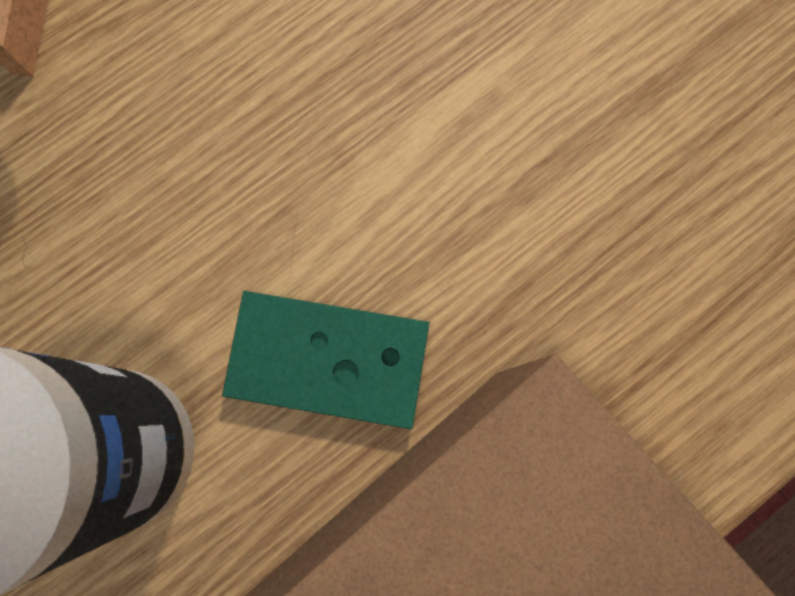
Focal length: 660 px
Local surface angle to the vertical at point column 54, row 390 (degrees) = 1
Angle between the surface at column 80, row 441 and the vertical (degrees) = 0
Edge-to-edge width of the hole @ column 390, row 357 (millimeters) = 8
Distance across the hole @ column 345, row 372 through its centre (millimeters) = 11
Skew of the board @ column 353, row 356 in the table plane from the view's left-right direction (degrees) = 9
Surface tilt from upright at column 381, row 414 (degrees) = 90
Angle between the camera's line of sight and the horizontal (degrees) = 80
